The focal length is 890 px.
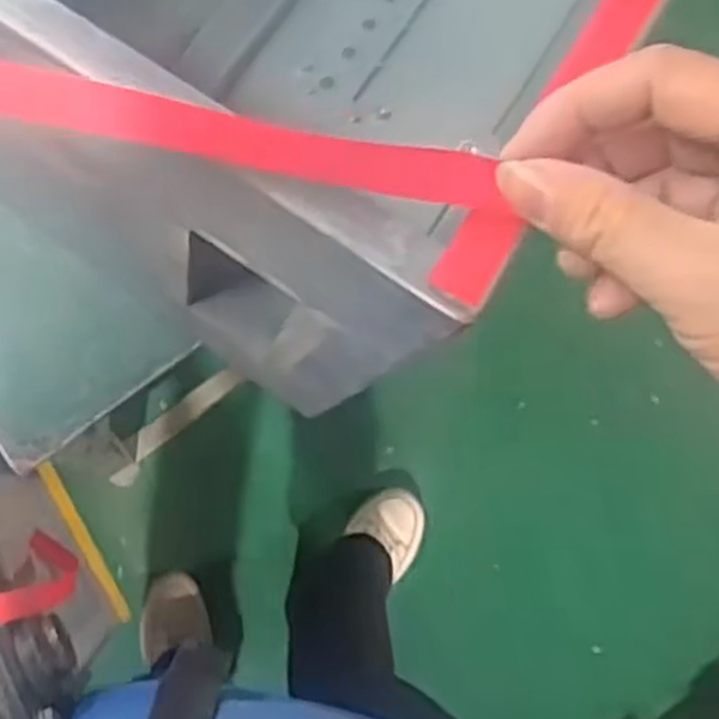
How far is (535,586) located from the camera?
4.572ft

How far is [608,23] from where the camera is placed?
28.7 centimetres

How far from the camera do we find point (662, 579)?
4.332 feet

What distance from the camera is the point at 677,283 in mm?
213

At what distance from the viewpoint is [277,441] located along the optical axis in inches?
50.41

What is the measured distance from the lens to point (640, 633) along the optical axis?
1.337 meters

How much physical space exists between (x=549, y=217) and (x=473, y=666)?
4.170ft

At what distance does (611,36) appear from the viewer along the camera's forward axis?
11.39 inches

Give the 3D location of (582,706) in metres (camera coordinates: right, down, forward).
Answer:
(0.271, 0.436, 1.369)

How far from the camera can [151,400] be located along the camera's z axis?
1.259 m

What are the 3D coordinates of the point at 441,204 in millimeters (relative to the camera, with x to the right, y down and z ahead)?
(22, -45, 260)

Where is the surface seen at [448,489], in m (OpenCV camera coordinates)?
(0.117, 0.179, 1.435)

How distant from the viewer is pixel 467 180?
0.851ft

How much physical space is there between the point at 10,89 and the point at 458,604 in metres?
1.290
